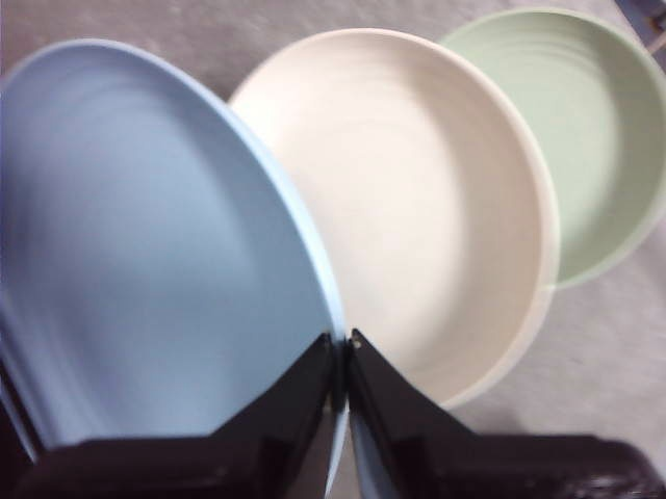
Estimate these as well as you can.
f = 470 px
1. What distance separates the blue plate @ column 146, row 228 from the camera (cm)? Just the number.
17.2
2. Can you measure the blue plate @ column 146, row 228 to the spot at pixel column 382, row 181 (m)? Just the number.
0.127
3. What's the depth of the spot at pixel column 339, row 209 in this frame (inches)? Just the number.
10.7
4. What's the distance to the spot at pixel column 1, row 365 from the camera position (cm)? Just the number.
21.6
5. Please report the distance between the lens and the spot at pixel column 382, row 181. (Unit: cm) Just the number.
25.4
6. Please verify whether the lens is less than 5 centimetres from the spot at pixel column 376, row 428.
no
